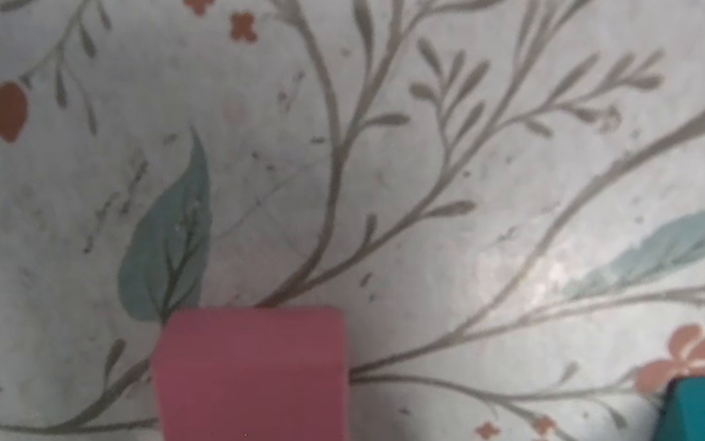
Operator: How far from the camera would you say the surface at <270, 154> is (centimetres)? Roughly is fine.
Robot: About 7 centimetres
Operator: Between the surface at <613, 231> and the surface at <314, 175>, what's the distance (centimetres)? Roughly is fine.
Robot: About 5 centimetres
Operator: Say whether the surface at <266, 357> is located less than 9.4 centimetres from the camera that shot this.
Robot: Yes
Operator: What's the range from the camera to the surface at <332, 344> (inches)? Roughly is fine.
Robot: About 3 inches
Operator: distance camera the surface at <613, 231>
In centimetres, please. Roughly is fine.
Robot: About 8 centimetres
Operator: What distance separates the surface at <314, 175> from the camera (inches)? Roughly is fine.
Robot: About 3 inches
